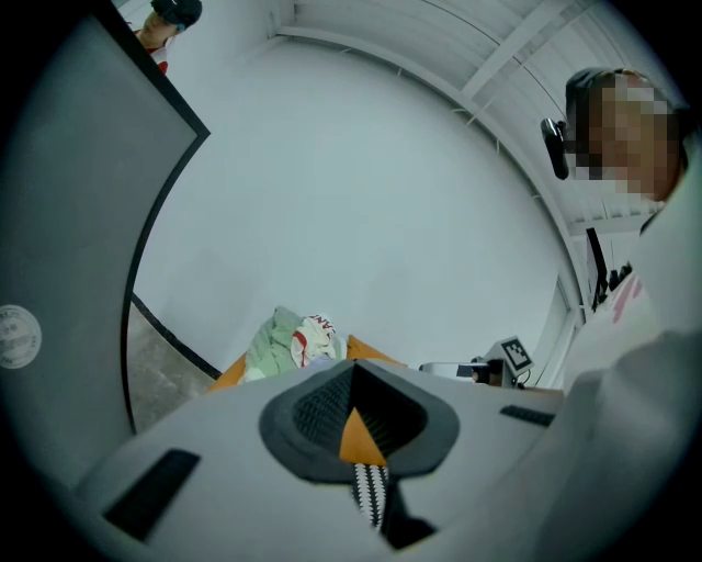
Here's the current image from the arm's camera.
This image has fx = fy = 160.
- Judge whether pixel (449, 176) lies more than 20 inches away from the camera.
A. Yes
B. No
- A. Yes
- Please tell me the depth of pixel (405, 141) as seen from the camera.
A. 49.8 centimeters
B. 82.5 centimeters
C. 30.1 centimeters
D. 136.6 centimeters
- B. 82.5 centimeters
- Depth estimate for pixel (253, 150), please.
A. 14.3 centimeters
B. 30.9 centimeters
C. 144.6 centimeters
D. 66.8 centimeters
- D. 66.8 centimeters
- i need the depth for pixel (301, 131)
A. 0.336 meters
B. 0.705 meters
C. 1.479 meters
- B. 0.705 meters
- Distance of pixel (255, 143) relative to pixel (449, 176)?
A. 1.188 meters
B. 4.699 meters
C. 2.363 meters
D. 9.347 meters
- A. 1.188 meters
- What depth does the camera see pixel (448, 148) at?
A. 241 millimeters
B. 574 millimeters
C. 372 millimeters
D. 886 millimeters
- D. 886 millimeters
